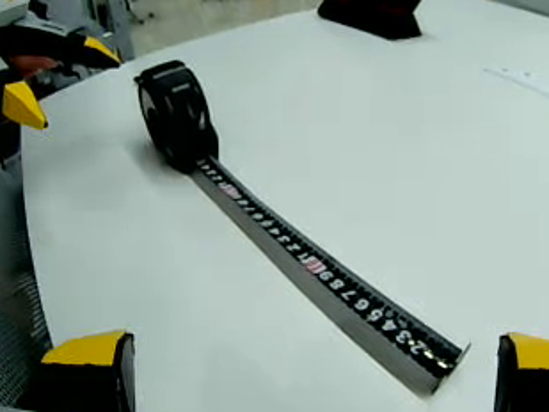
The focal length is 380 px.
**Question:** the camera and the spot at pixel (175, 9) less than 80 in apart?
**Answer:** no

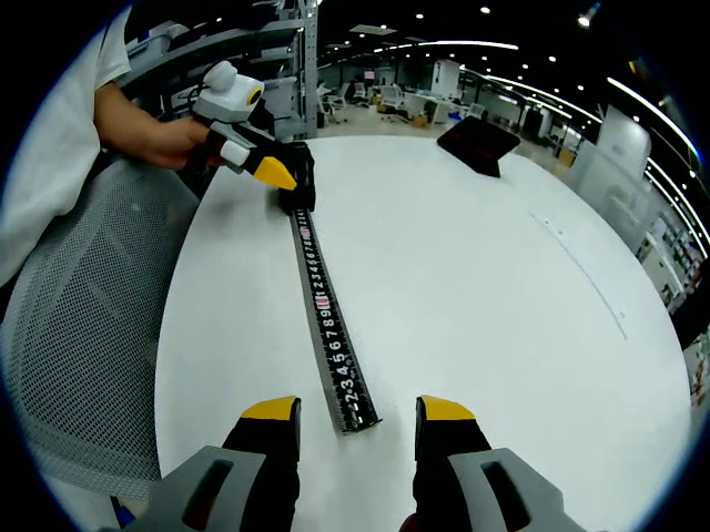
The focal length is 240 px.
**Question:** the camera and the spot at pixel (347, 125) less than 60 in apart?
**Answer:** no

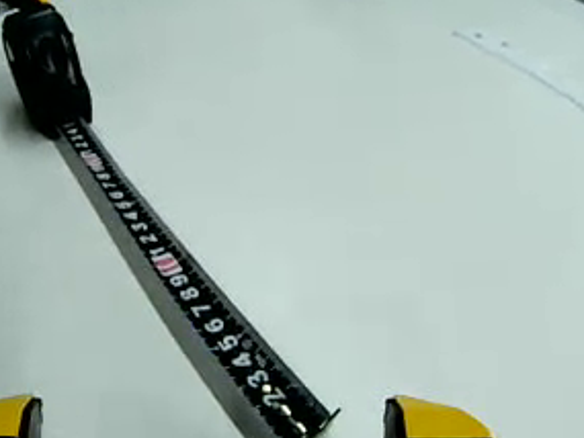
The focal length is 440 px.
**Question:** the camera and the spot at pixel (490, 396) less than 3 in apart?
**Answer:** no

